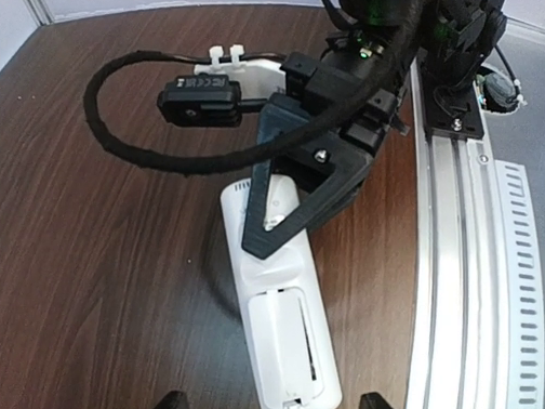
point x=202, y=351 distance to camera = 0.270 meters.
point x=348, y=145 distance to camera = 0.185 meters.
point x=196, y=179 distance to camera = 0.353 meters.
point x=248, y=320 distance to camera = 0.187 meters.
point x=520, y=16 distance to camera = 0.472 meters.
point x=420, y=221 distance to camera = 0.313 meters.
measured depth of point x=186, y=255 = 0.312 meters.
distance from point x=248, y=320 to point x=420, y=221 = 0.199 meters.
